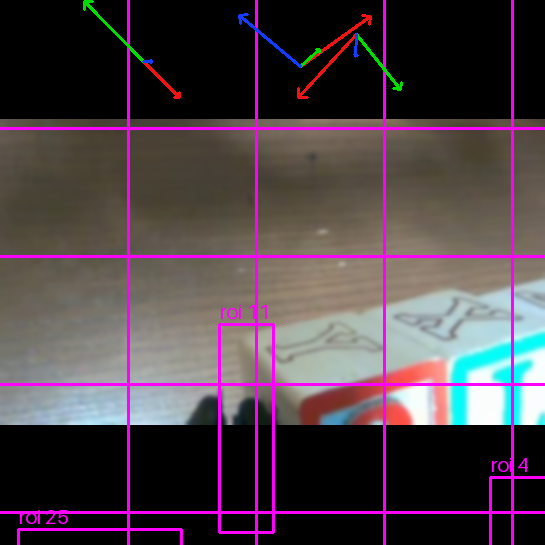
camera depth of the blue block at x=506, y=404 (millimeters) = 91
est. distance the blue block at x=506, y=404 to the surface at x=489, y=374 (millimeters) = 8
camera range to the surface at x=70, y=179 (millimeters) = 170
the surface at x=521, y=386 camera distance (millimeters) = 92
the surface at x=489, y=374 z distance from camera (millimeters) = 88
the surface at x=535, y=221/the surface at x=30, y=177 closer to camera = surface at x=30, y=177
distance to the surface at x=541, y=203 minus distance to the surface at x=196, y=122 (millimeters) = 84
